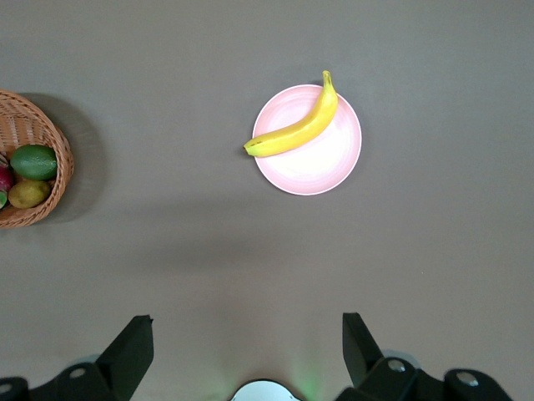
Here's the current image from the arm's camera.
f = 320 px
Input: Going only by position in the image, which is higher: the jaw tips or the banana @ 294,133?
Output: the banana @ 294,133
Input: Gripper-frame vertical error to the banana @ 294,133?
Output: 13.1 centimeters up
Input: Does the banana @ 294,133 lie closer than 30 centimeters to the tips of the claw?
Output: nope
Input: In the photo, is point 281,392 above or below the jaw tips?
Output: below
